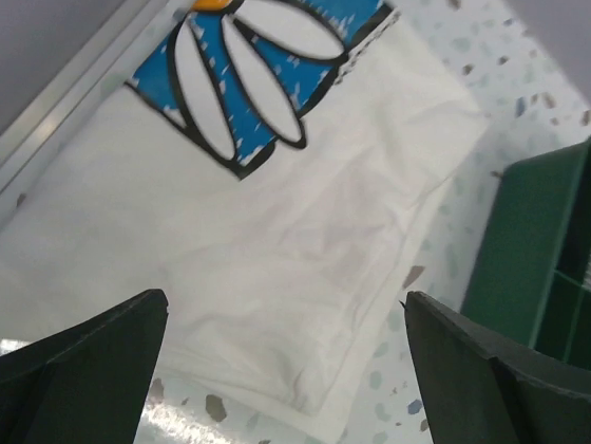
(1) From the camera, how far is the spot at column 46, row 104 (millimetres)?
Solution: 254
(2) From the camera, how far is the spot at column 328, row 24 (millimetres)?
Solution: 312
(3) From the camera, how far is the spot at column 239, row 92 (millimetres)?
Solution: 285
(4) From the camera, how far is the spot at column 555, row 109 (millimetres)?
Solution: 424
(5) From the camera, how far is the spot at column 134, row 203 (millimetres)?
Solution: 261
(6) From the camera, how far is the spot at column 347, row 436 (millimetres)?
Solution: 319
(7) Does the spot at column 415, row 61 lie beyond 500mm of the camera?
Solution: no
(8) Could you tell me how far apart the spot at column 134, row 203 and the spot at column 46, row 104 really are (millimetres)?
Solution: 79
